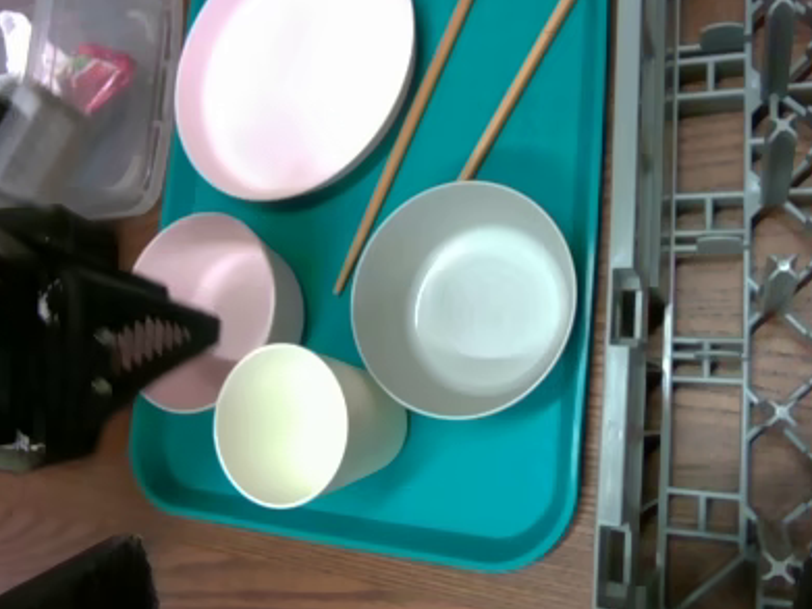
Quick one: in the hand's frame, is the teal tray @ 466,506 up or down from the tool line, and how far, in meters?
down: 0.171 meters

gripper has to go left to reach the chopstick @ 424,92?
yes

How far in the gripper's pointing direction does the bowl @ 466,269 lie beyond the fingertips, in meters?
around 0.286 meters

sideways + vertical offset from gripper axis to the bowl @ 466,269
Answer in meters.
left: 0.005 meters and down: 0.057 meters

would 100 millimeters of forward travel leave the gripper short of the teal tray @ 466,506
yes

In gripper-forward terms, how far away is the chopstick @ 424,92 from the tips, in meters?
around 0.354 meters

